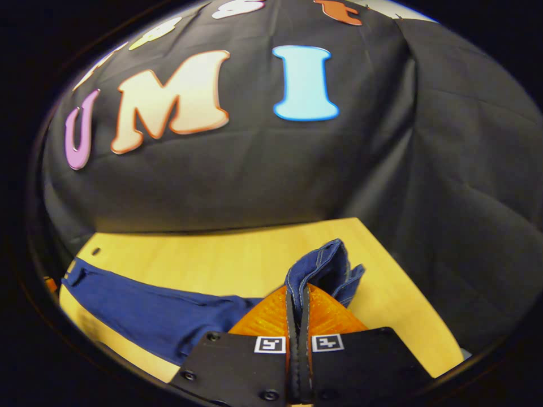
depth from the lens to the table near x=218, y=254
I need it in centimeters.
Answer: 45.4
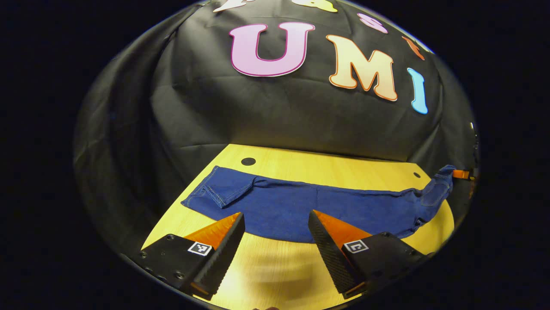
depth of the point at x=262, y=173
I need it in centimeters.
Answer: 43.3
